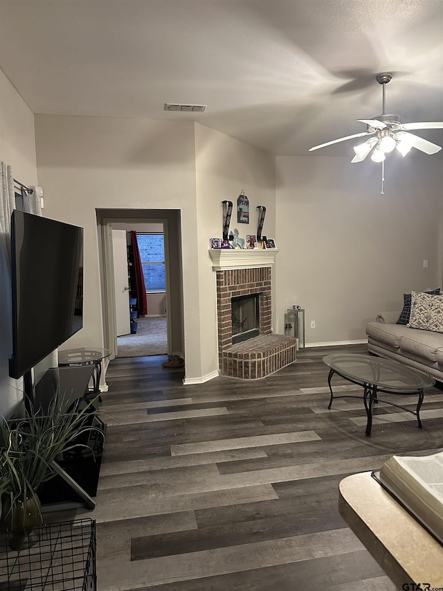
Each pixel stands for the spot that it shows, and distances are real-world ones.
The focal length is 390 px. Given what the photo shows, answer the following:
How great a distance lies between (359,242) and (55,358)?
4.44 metres

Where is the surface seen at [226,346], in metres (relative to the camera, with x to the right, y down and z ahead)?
(0.06, 0.60, 4.57)

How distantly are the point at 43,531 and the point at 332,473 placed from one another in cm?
172

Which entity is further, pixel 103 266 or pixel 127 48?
pixel 103 266

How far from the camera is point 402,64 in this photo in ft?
9.23

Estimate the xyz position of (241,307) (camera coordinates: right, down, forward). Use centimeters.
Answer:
(26, 15, 508)

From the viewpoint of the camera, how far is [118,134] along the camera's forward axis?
3.89 meters

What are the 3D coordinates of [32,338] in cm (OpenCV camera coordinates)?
(-107, 24, 219)

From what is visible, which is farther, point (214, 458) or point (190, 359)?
point (190, 359)

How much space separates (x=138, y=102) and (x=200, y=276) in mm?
1775

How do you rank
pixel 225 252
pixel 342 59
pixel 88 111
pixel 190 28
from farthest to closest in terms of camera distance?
1. pixel 225 252
2. pixel 88 111
3. pixel 342 59
4. pixel 190 28

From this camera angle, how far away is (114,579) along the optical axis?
68.0 inches

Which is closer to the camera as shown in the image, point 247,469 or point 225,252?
point 247,469

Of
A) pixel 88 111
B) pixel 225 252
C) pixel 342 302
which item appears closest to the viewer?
pixel 88 111

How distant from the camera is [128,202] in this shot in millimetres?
3998

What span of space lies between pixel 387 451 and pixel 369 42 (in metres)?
2.75

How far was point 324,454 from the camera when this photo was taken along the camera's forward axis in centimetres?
275

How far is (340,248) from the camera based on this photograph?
5719mm

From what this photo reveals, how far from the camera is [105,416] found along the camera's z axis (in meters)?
3.47

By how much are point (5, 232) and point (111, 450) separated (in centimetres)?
168

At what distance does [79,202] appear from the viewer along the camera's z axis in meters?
3.89

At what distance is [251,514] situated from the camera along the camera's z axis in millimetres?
2143

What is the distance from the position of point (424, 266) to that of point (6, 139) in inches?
224
